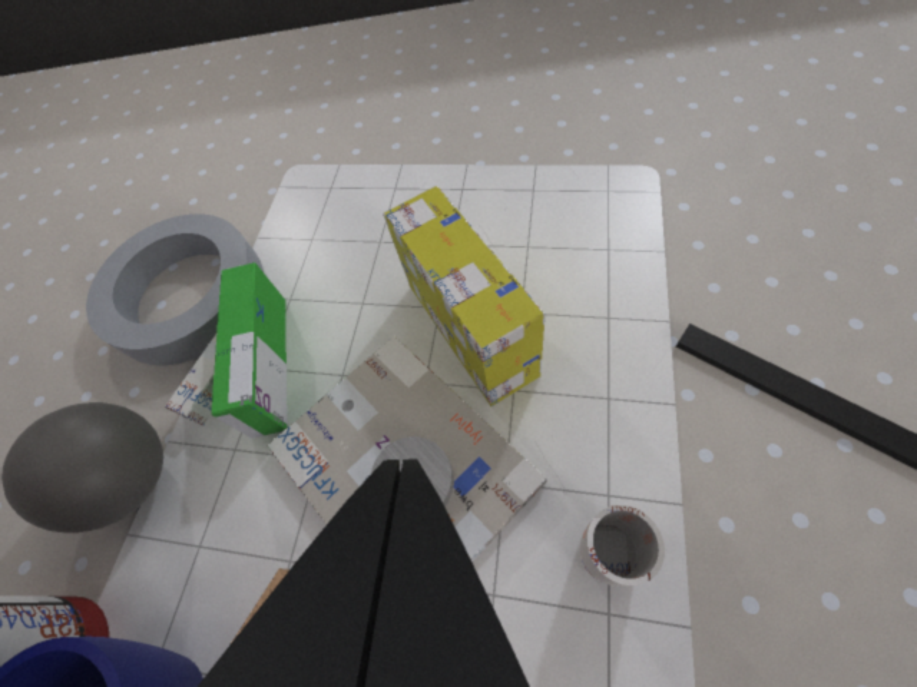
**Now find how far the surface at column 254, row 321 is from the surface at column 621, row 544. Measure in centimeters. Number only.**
22.8

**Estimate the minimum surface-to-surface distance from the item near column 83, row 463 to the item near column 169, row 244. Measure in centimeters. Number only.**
4.2

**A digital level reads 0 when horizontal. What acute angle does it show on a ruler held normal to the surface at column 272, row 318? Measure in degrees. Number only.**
0

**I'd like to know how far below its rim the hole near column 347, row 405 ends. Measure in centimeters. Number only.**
0.4

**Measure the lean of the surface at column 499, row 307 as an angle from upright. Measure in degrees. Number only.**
90

